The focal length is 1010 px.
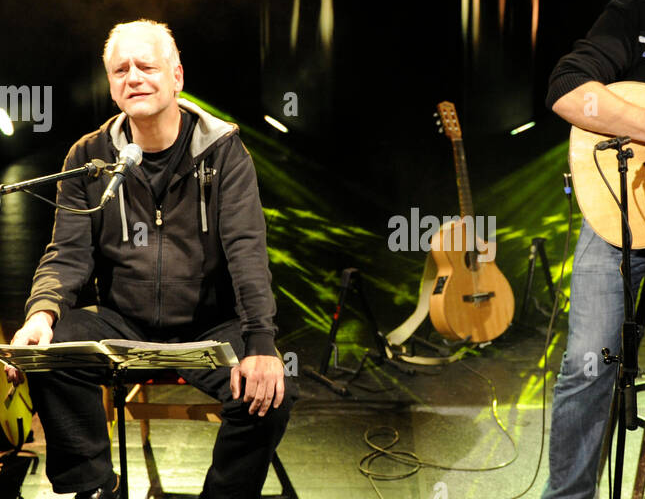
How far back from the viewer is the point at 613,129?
9.51 ft

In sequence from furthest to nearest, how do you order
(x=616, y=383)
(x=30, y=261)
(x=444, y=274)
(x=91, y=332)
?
(x=30, y=261), (x=444, y=274), (x=91, y=332), (x=616, y=383)

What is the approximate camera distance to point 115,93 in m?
3.31

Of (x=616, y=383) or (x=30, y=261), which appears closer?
(x=616, y=383)

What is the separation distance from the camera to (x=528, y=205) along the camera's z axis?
595 centimetres

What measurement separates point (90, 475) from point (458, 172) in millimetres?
2660

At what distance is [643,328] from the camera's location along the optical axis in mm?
2645

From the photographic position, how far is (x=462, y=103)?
5.72 metres

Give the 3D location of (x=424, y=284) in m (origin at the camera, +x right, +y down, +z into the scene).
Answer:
(0.54, 0.18, 5.26)

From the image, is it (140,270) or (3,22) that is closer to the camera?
(140,270)

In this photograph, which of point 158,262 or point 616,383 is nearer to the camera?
point 616,383

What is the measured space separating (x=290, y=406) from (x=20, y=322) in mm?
2788

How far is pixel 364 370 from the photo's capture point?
5.01m

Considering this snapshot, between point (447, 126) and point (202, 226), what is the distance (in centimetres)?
220

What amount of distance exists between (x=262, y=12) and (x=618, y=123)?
344cm

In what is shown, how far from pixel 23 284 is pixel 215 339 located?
3.19m

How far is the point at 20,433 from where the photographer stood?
13.3ft

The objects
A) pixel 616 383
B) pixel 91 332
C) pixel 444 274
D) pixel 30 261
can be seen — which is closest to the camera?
pixel 616 383

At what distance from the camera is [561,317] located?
5.76m

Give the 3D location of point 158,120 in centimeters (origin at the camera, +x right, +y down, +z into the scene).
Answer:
(-53, -42, 338)

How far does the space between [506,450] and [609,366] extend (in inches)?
44.2

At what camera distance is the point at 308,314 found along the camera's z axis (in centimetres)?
580

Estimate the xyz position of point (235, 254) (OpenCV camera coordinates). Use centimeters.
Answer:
(-28, 2, 330)
